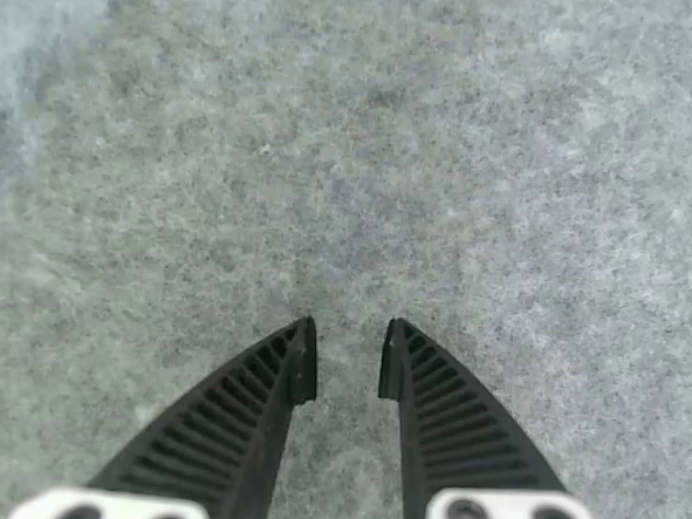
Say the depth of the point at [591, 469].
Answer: approximately 14.4 centimeters
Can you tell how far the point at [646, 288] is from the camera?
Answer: approximately 15.0 centimeters
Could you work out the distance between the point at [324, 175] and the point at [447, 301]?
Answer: approximately 4.7 centimeters
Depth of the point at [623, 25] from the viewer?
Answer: approximately 15.6 centimeters
